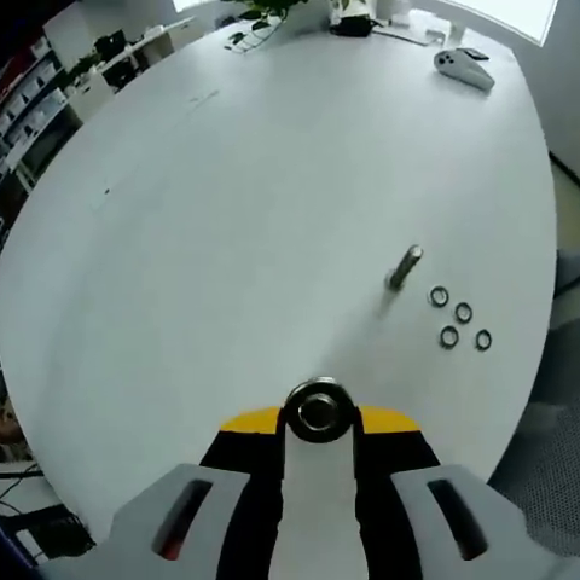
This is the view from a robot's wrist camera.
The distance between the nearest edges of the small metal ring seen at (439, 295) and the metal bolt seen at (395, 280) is 2.7 cm.
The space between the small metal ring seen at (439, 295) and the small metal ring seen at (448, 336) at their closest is 1.7 cm.
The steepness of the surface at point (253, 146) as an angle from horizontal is 0°.
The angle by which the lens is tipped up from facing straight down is 20°.
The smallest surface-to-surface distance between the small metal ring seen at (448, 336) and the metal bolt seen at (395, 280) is 4.9 cm.
